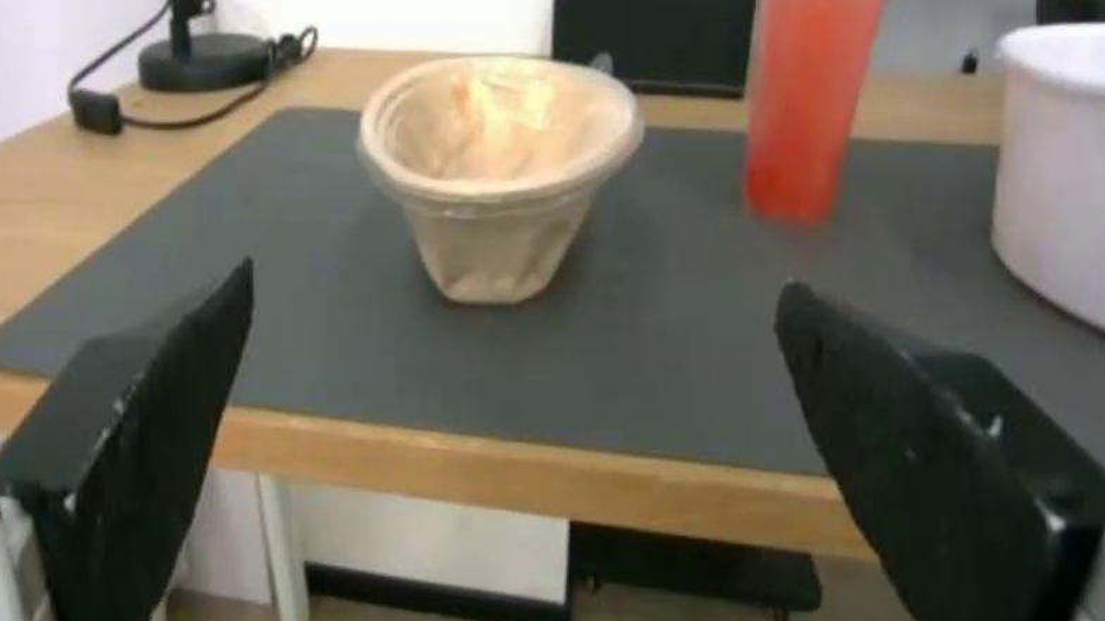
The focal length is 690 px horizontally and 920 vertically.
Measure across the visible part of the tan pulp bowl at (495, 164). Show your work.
True size ~ 13.9 cm
Opposite edges: (378, 89), (582, 221)
Apparent size = sqrt((582 - 378)**2 + (221 - 89)**2) = 243 px
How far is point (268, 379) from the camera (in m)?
0.324
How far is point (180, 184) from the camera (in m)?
0.511
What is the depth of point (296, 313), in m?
0.366
